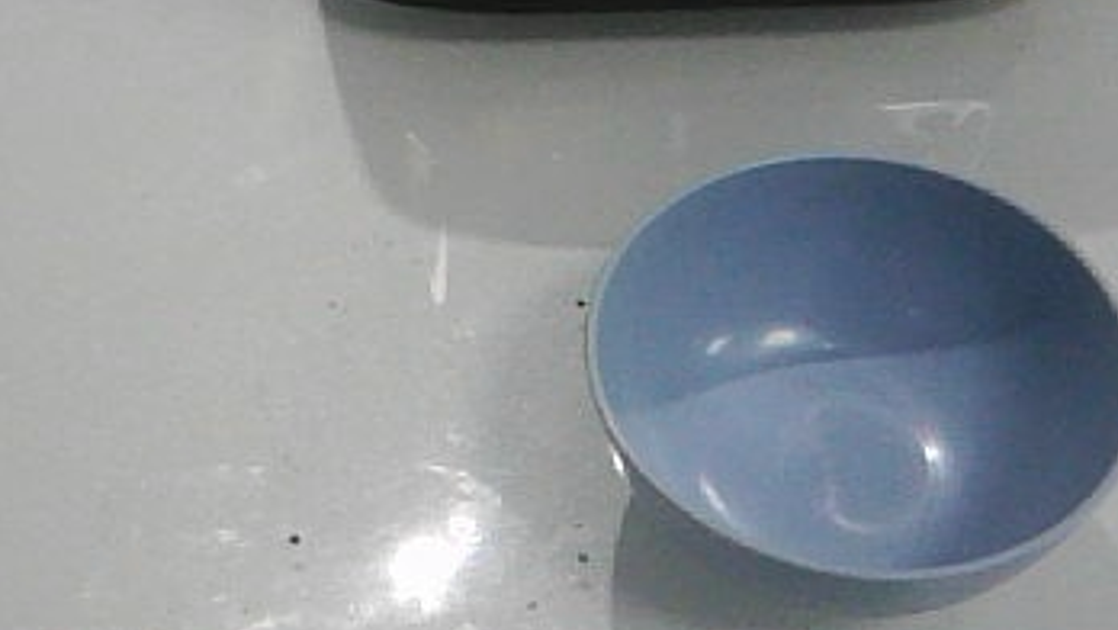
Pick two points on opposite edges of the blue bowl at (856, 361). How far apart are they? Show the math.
Physical size: about 13.3 cm
Edge pixels: (613, 260), (1112, 474)
Apparent size = sqrt((1112 - 613)^2 + (474 - 260)^2) = 543 px
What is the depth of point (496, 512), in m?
0.431
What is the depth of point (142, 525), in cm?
43.1
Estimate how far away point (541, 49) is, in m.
0.544
